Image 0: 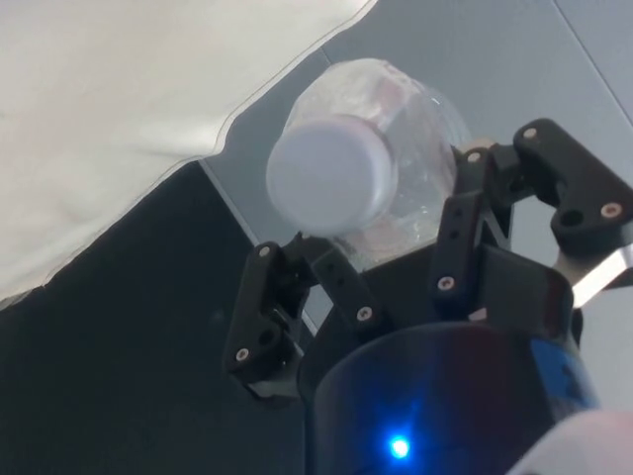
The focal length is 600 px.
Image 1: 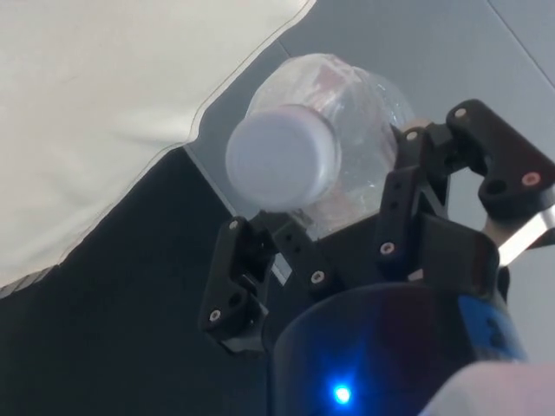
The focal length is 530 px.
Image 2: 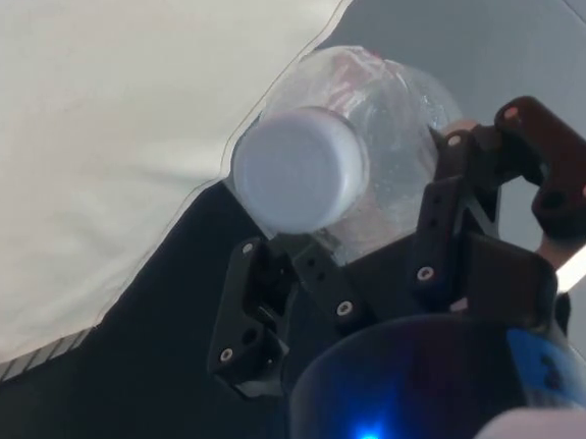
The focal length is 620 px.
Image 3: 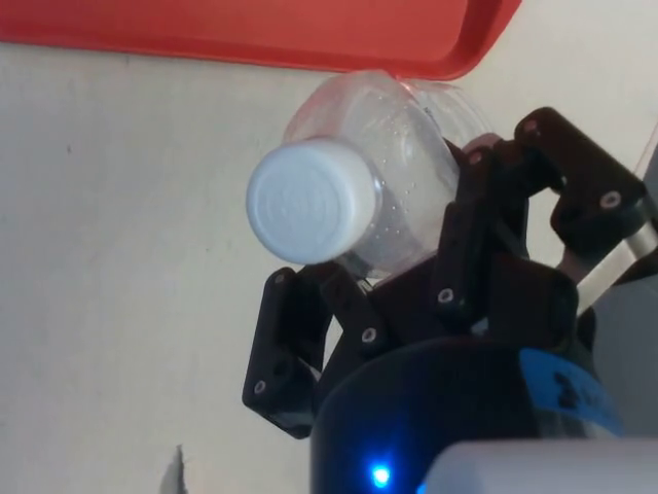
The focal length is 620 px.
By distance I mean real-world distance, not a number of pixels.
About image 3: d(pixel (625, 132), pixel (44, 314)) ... 0.526m
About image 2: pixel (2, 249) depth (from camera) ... 0.584m
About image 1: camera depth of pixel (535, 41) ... 1.027m
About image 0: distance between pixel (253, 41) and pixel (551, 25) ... 0.760m
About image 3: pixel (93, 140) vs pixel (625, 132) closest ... pixel (93, 140)
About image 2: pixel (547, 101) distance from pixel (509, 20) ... 0.158m
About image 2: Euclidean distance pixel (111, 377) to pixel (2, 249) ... 0.485m
